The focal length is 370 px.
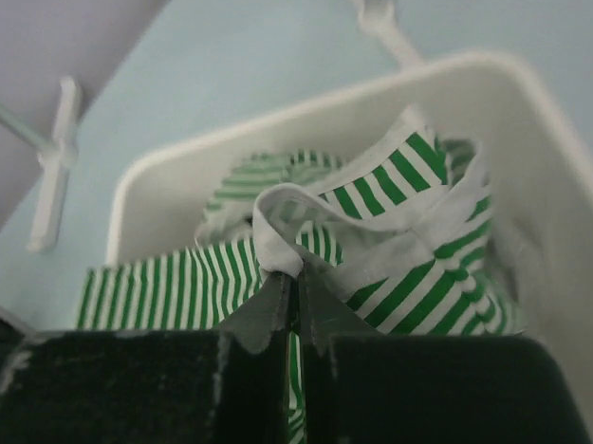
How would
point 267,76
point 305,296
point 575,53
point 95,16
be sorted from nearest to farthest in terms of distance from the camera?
1. point 305,296
2. point 575,53
3. point 267,76
4. point 95,16

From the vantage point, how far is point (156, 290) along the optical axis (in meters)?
0.28

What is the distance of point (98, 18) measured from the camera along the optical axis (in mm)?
738

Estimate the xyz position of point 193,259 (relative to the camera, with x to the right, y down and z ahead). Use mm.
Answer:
(-81, 29, 291)

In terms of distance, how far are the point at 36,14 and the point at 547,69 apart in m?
0.81

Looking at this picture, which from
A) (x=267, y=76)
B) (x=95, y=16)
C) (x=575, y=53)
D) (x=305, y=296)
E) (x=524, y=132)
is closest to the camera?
(x=305, y=296)

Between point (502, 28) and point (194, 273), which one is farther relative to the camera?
point (502, 28)

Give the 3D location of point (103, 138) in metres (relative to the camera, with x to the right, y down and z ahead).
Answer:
(-0.336, -0.145, 0.645)

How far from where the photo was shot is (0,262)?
0.59 metres

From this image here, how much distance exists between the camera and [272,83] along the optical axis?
579 mm

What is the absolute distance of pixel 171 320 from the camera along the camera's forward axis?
0.27 metres

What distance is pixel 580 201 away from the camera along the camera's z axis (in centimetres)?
22.1

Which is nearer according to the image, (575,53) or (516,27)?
(575,53)

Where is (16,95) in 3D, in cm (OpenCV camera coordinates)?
(-49.8, -22.5, 65.7)

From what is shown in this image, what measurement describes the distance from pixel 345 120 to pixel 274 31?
40.4 centimetres

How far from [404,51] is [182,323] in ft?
1.46

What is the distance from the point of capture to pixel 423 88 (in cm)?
29.5

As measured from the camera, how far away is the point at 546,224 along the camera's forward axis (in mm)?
263

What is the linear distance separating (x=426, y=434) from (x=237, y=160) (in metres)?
0.33

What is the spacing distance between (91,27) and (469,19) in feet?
2.27

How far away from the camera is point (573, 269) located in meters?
0.24

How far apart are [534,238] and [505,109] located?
0.10 meters

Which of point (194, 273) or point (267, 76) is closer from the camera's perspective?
point (194, 273)
